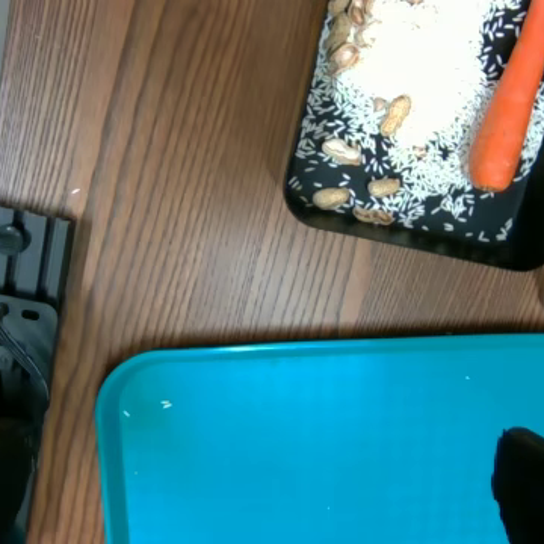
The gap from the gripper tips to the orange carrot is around 11.3 inches.
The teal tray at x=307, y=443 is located 11.8 inches from the end effector's fingertips.
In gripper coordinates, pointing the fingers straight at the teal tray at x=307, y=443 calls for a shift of 1.3 inches to the right and 8.3 inches down.
